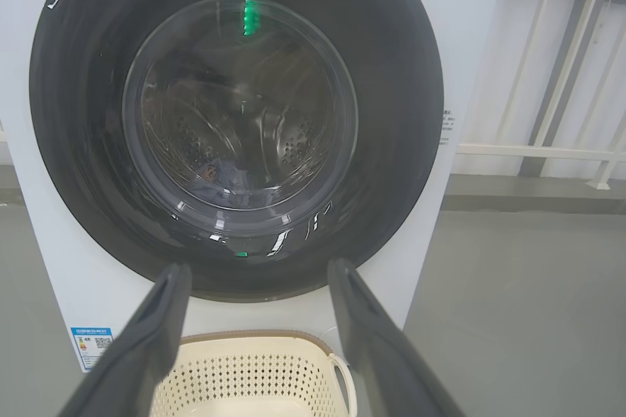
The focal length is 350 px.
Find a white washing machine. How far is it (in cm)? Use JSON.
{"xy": [226, 90], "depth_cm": 44.9}
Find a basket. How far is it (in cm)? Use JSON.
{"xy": [248, 410], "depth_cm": 56.8}
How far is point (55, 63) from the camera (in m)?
0.355
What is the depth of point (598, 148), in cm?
139.5
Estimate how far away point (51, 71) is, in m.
0.355
